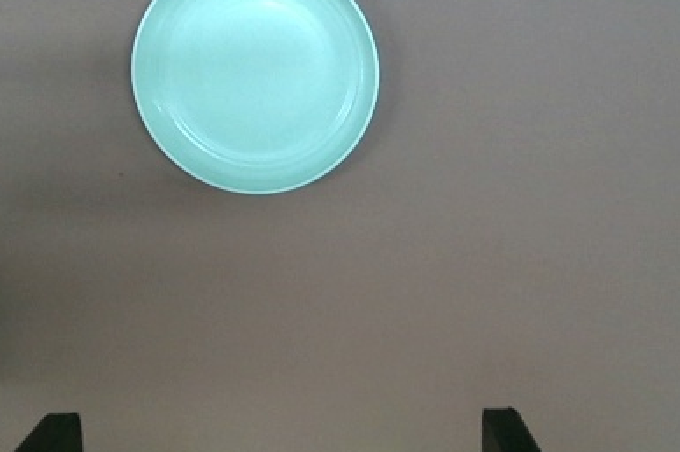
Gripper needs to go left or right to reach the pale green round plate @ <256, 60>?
left
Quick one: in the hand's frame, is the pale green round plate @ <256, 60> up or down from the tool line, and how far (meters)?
up: 0.092
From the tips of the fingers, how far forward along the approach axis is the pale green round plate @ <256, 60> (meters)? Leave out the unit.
0.415
